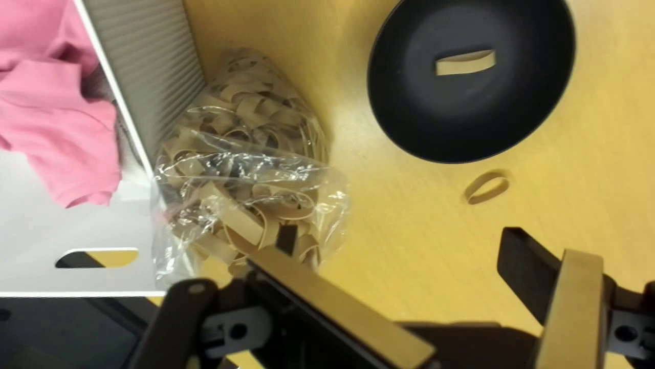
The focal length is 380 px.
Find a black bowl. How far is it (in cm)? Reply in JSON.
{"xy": [456, 117], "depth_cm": 39.7}
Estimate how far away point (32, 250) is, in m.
0.454
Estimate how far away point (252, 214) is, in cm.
25.0
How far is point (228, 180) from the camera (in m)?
0.262
